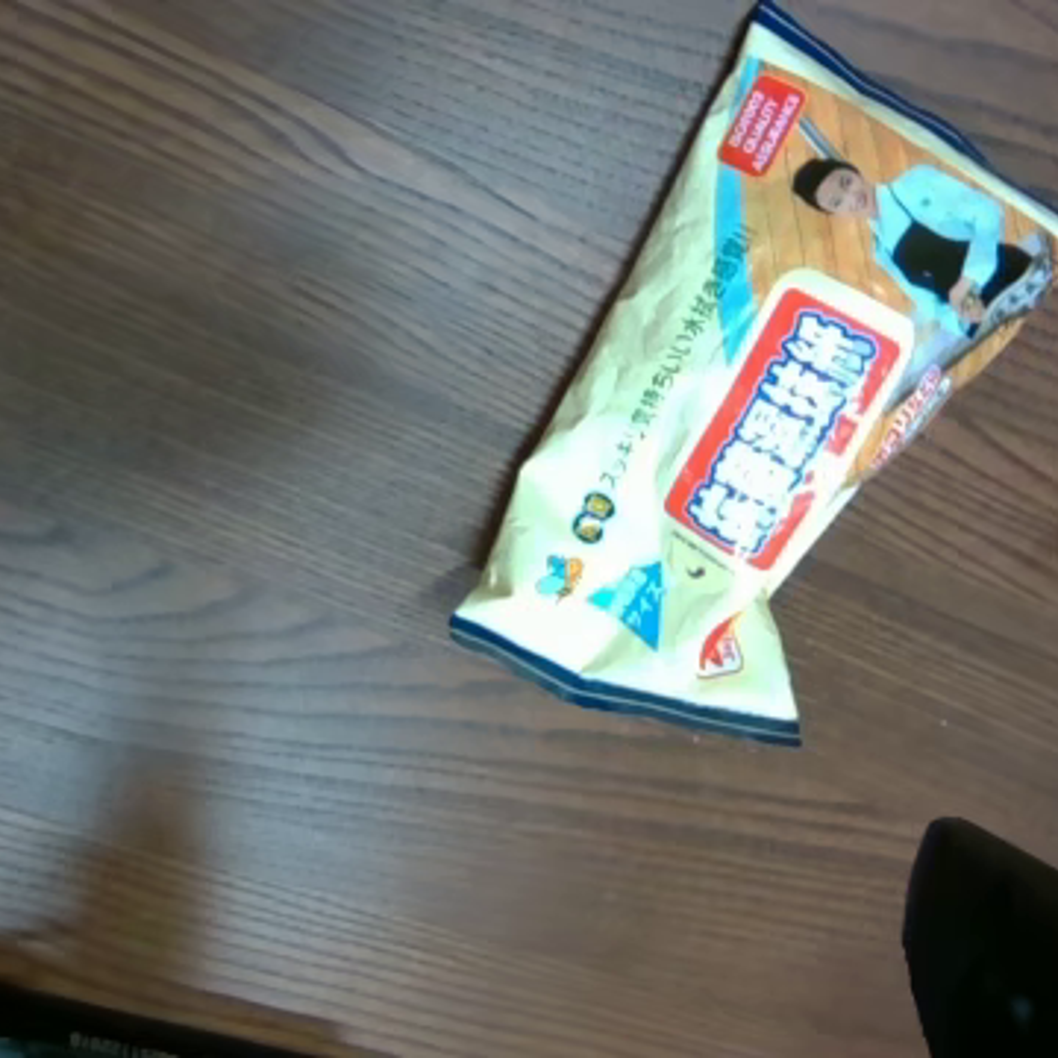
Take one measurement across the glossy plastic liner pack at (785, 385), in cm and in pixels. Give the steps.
True size ≈ 22.6 cm
Endpoints: (610, 709), (932, 117)
Apparent size = sqrt((932 - 610)^2 + (709 - 117)^2) = 674 px
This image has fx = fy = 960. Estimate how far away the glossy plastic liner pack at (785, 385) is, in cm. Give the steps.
Depth = focal length * true size / apparent size = 960 * 22.6 / 674 = 32.2 cm
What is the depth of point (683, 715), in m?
0.34
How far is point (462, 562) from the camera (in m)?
0.36
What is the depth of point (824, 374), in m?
0.30
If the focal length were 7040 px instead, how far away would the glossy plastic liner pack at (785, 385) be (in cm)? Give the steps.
Depth = focal length * true size / apparent size = 7040 * 22.6 / 674 = 236.1 cm
